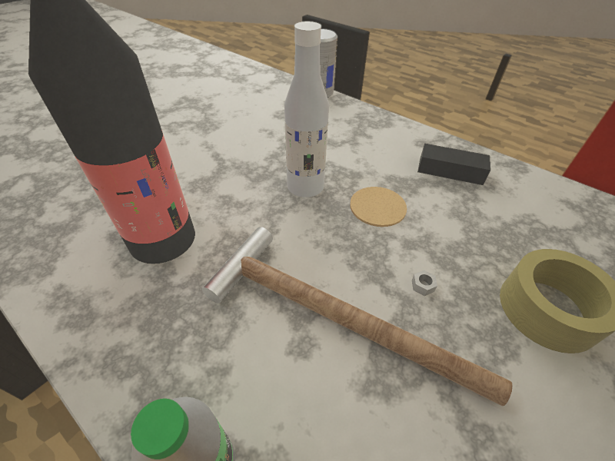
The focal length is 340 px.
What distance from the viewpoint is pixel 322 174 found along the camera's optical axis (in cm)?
52.1

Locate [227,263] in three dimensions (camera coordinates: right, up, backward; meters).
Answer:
(-0.096, -0.039, -0.415)

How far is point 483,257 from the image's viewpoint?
459 millimetres

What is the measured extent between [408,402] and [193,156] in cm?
50.3

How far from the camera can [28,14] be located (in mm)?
1132

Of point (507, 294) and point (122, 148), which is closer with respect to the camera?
point (122, 148)

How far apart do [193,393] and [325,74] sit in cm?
63.6

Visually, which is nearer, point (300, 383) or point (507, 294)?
point (300, 383)

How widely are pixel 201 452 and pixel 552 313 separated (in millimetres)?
348

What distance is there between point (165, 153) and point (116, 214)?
0.09m

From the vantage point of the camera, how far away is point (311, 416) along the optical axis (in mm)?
325

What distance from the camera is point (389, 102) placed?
240.3 cm

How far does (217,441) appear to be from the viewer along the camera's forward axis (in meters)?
0.23

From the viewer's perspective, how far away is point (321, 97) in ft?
1.43

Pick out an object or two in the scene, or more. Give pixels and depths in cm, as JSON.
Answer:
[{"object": "nut", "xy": [425, 278], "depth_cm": 42.8}, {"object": "coaster", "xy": [378, 207], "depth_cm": 51.8}, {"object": "block", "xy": [454, 164], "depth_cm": 55.3}]

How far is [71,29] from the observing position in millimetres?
265

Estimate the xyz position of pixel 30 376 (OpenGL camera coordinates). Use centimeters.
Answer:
(-83.1, -43.7, -103.1)

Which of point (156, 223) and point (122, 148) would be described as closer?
point (122, 148)
